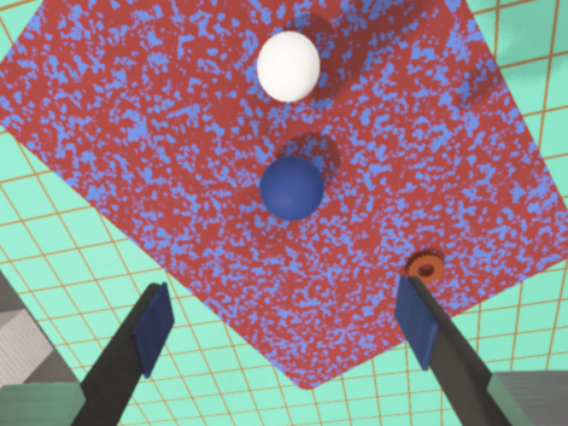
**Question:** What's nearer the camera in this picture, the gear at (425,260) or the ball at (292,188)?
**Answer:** The ball

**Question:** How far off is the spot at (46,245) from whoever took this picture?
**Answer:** 25.6 centimetres

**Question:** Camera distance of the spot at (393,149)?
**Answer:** 21.6 centimetres

